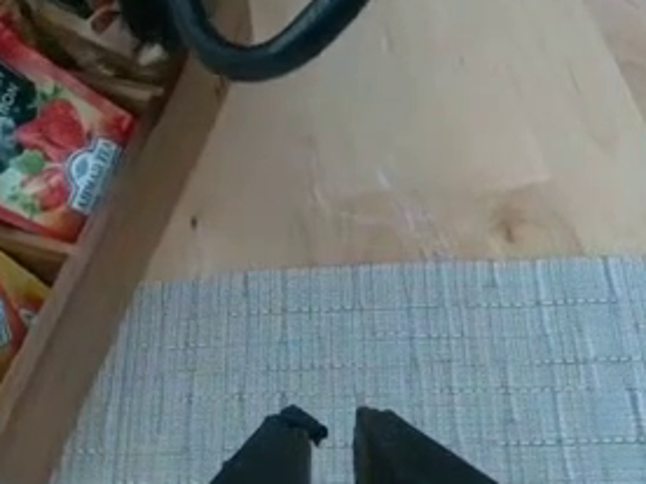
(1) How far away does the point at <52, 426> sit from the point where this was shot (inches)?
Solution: ~10.2 inches
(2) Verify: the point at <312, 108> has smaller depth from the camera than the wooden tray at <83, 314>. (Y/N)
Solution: N
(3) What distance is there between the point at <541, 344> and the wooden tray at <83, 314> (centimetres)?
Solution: ~17.0 centimetres
